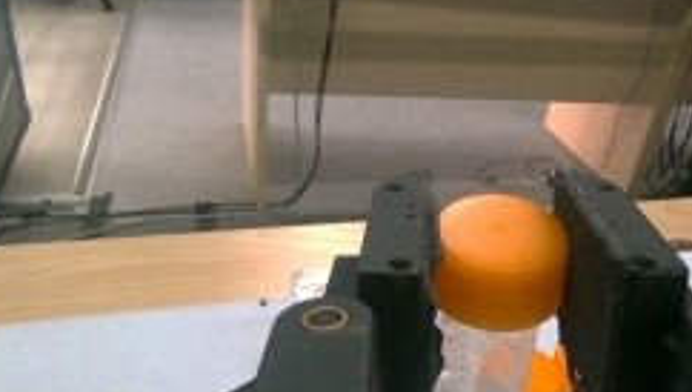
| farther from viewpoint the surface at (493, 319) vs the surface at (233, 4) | the surface at (233, 4) |
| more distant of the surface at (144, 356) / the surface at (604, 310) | the surface at (144, 356) |
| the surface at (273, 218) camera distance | 167.6cm |
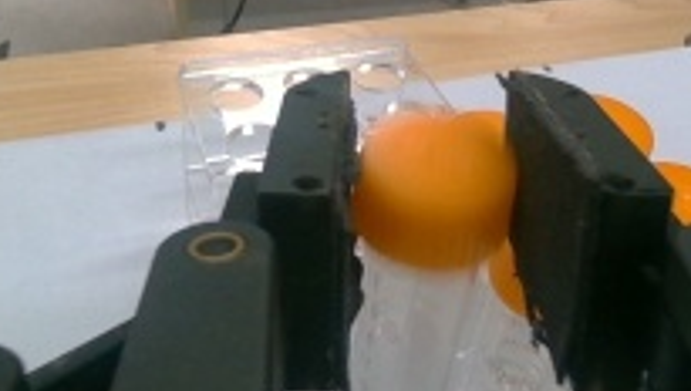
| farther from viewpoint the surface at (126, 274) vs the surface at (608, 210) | the surface at (126, 274) |
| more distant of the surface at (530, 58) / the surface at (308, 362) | the surface at (530, 58) |
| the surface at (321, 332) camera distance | 8.2cm |
